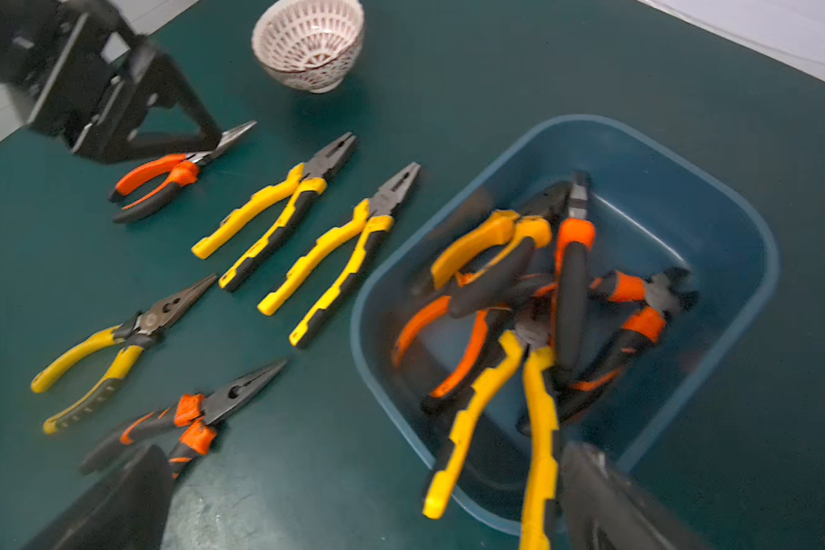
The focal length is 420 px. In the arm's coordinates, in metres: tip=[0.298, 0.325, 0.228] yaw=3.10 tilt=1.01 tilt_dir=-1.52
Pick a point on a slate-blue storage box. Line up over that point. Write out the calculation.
Slate-blue storage box: at (647, 146)
Spot straight below the gripper: (403, 498)
Gap right in the image ~ 0.186 m
Gap up in the image ~ 0.203 m
Image right, in the arm's axes = (cos(yaw), sin(yaw)) = (cos(3.10), sin(3.10)) = (-0.999, 0.042)
Image up, in the arm's axes = (-sin(yaw), cos(yaw)) = (-0.042, -0.999)
Move = gap right * image right + gap up * image up = 0.186 * (-0.999, 0.042) + 0.203 * (-0.042, -0.999) = (-0.194, -0.195) m
Target = tip + move = (0.298, 0.325) + (-0.194, -0.195) = (0.104, 0.130) m
Length of the move = sqrt((-0.194)**2 + (-0.195)**2) = 0.275 m
Lined up before the move (within 0.02 m)? 0.275 >= 0.02, so no
